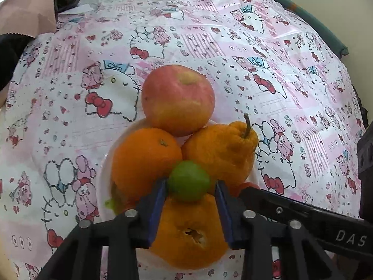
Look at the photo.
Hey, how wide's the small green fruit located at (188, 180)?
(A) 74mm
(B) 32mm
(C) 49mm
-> B
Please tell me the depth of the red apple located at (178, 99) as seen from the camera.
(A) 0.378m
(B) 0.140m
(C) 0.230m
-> B
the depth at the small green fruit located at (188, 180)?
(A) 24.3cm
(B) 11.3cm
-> B
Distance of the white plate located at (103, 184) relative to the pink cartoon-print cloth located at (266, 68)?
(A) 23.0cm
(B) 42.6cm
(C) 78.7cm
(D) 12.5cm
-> B
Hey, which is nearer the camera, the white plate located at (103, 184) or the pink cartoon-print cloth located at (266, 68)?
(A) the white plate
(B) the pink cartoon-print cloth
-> A
